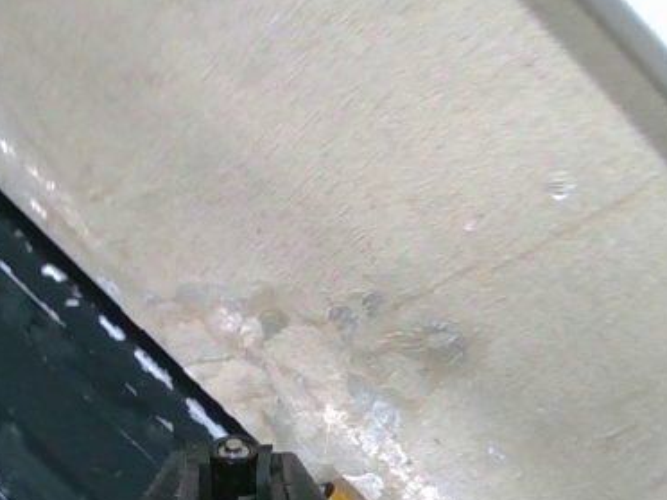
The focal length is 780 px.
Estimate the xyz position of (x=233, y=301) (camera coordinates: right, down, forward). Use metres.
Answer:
(-0.026, 0.013, 0.196)

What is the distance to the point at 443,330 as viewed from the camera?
0.194 meters

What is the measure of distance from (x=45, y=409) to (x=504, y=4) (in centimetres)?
15.0

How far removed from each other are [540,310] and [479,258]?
0.019m

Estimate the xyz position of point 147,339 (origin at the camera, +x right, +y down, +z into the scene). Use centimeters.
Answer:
(-4.9, 2.3, 19.8)

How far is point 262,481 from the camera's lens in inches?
4.79

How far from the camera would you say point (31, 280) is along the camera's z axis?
0.637ft

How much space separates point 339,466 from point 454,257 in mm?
62

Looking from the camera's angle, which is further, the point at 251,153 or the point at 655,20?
the point at 251,153

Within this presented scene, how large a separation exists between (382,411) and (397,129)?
6.9 centimetres

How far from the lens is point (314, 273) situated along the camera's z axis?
19.3 cm

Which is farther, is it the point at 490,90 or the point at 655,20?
the point at 490,90

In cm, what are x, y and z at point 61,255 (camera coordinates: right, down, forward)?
(-7.1, 0.1, 19.7)

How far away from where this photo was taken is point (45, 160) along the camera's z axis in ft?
0.632

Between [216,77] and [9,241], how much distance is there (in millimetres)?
67

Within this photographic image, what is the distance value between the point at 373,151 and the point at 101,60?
0.228ft

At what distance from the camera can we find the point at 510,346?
0.194m

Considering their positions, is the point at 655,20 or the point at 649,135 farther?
the point at 649,135

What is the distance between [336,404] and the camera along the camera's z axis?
0.198 meters

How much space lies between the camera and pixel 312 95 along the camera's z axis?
18.7 cm

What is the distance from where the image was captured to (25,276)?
19.4 cm
